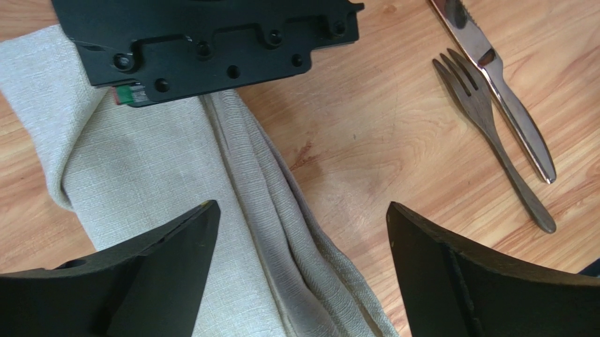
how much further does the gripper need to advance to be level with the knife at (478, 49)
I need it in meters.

0.119 meters from the fingertips.

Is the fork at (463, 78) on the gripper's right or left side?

Looks like right.

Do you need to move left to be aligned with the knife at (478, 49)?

No

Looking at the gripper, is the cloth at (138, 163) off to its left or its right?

Left, that's it.

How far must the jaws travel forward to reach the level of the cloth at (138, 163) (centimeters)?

Around 3.5 centimeters to go.

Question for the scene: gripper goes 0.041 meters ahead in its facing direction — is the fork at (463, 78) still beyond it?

Yes

